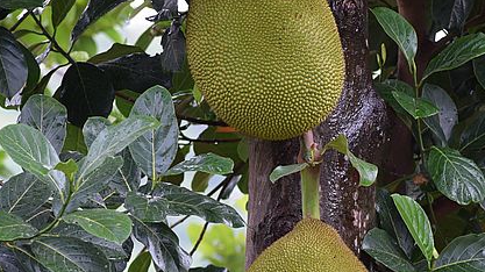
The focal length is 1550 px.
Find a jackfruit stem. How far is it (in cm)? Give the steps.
Pixel: (311, 178)
Edge pixels: (309, 130), (311, 216)
Apparent size = √((311 − 309)² + (216 − 130)²) = 86 px
Actual size ≈ 13.2 cm
Depth = focal length × actual size ÷ apparent size = 1550 × 13.2 ÷ 86 = 237.9 cm
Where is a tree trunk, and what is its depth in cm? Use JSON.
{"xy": [352, 216], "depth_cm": 248.1}
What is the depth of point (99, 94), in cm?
271.8
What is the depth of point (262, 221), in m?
2.490
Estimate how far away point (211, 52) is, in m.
2.315
